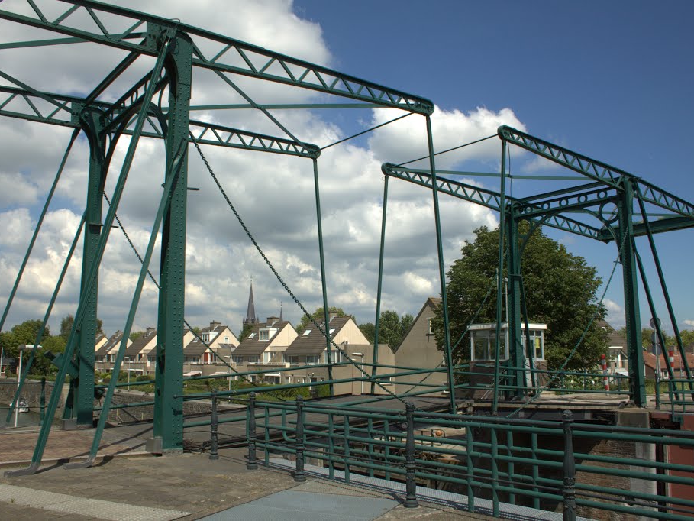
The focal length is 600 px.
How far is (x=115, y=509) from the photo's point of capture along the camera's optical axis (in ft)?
21.7

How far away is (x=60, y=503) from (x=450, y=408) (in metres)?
10.9

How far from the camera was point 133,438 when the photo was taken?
11.4 meters

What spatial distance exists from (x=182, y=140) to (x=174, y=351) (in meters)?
3.77

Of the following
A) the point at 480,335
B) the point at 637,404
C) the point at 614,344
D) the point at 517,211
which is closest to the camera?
the point at 637,404

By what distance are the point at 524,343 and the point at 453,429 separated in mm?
8230

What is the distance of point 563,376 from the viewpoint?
30079mm

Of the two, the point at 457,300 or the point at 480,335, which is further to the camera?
the point at 457,300

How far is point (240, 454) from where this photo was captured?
34.2 ft

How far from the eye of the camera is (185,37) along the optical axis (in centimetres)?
1085

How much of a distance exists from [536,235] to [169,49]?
30.7 metres

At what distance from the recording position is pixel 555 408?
60.7 feet

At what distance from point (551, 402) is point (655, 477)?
14.1m

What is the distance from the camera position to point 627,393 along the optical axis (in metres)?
17.1

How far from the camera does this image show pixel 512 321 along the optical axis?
20.5 m

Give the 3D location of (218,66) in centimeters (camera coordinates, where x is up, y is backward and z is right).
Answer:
(362, -1123, -239)

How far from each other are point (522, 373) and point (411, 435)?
46.2ft

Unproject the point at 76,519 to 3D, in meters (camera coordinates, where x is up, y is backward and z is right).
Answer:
(-2.67, -6.19, -2.79)

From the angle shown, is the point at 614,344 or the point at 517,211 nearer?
the point at 517,211

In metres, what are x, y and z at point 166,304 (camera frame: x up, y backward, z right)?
(-0.77, -10.51, -3.16)

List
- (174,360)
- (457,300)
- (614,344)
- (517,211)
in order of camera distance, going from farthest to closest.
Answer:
(614,344) → (457,300) → (517,211) → (174,360)

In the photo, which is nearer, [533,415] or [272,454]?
[272,454]

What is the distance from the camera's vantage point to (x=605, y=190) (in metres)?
18.6
